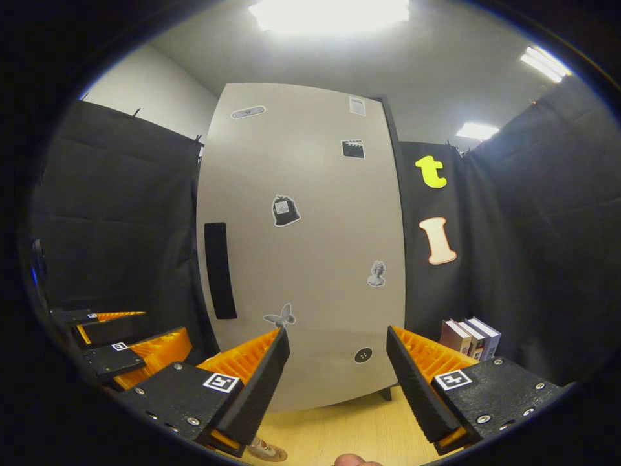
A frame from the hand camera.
[request] the door seen at (309, 246) further than 170 mm from cam
[reply] Yep
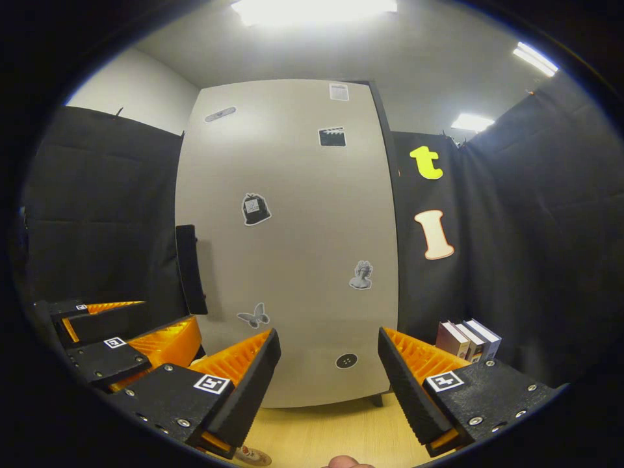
[request] the pale grey cabinet door seen at (294, 240) further than 100 mm from cam
[reply] Yep
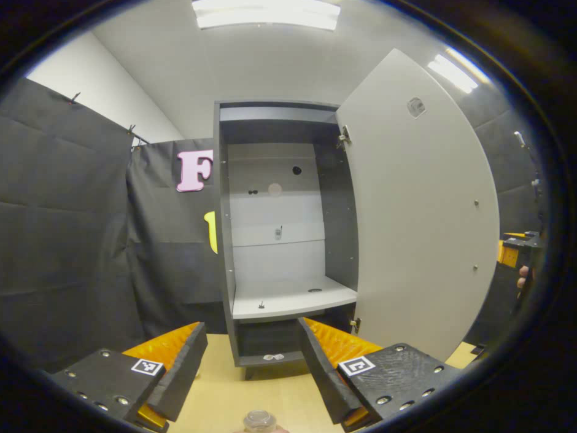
[request] the point at (205, 149) further than 2300 mm from cam
[reply] Nope
